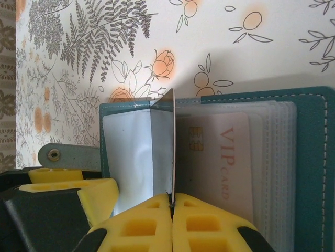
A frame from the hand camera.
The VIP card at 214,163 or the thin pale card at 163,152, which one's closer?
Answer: The VIP card
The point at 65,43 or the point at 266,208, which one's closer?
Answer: The point at 266,208
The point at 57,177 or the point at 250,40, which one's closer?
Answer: The point at 250,40
